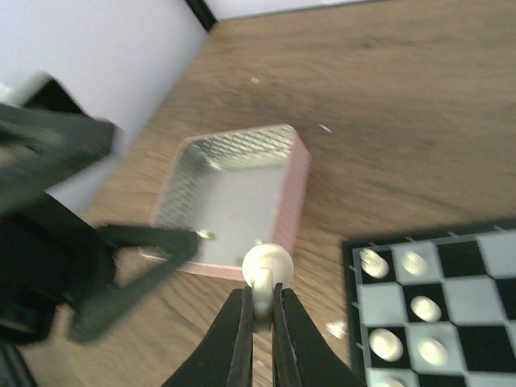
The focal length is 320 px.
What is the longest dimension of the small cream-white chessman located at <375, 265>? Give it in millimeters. That's around 27 millimeters.
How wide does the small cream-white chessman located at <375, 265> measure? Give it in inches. Around 0.7 inches, I'd say.
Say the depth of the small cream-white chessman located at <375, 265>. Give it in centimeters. Close to 26.5 centimeters.
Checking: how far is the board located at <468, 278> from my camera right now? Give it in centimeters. The depth is 23.6 centimeters.
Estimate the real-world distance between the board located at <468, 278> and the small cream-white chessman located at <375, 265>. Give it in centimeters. The distance is about 6.7 centimeters.
